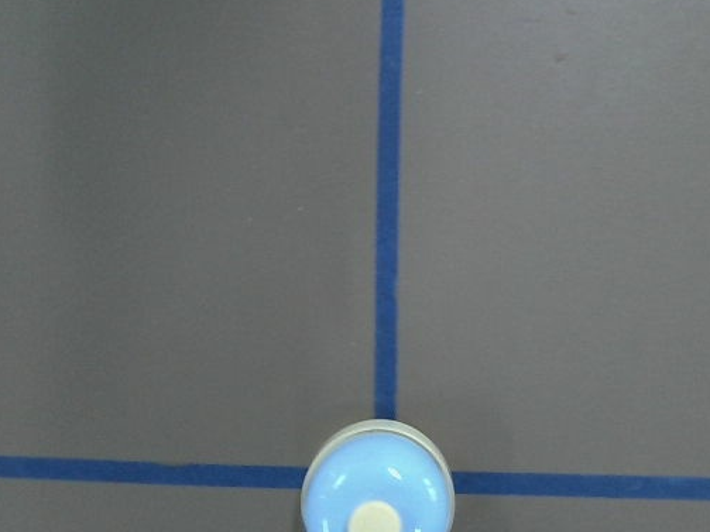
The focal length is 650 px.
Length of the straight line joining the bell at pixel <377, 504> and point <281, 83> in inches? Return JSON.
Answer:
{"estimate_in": 7.1}
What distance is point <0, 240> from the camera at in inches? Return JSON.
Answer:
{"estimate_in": 11.8}
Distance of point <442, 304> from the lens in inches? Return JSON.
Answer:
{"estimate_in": 11.1}
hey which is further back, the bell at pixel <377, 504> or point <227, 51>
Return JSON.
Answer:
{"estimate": "point <227, 51>"}
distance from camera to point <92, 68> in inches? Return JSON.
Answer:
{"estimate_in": 11.8}
